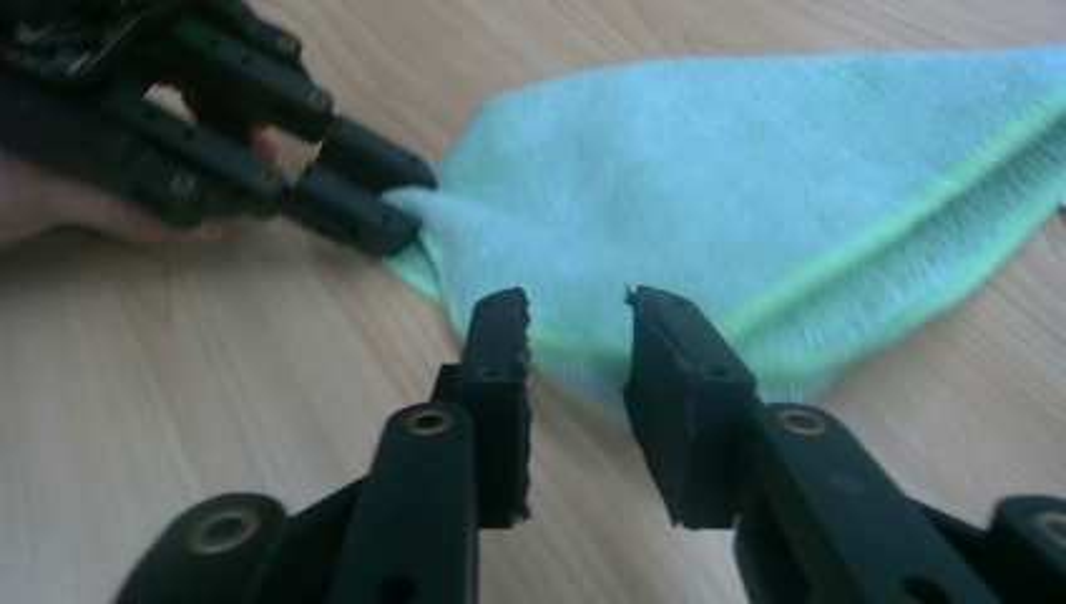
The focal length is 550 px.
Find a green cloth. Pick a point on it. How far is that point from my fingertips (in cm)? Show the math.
Where the fingertips would meet: pixel (575, 333), depth ≈ 11.2 cm
Green cloth: pixel (808, 190), depth ≈ 17.4 cm
Ahead = object depth − fingertip depth = 17.4 − 11.2 = 6.2 cm
Right of the fingertips ≈ 7.9 cm
Down from the fingertips ≈ -4.2 cm
Distance = √(ahead² + right² + down²) = √(6.2² + 7.9² + (-4.2)²) = 10.9 cm
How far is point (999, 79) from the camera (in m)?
0.175
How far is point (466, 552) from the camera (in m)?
0.051
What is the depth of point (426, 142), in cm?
22.6
